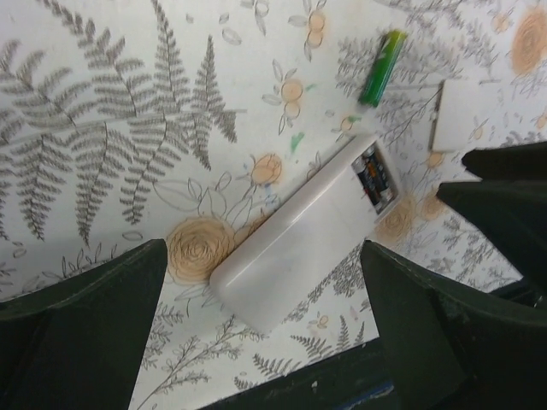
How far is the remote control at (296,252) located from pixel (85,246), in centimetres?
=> about 10.7 centimetres
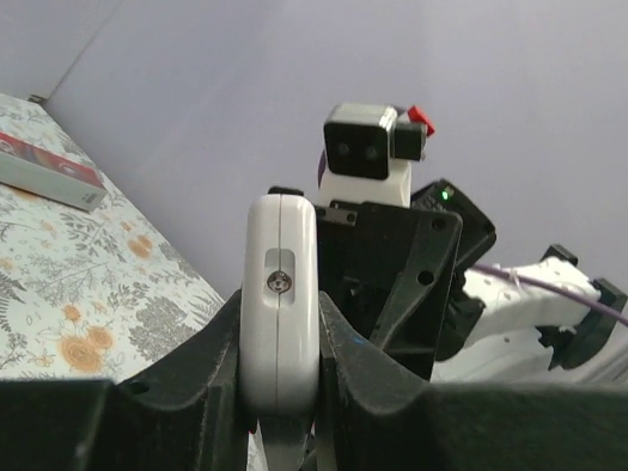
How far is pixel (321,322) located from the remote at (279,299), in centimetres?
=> about 1.6 centimetres
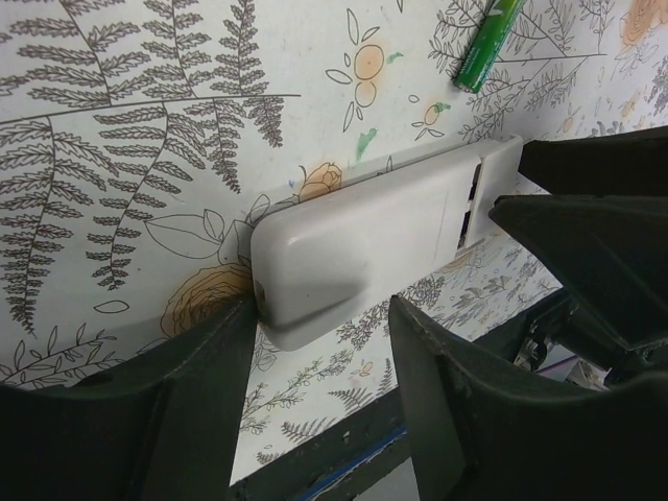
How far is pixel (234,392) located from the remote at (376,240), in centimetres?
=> about 7.1 centimetres
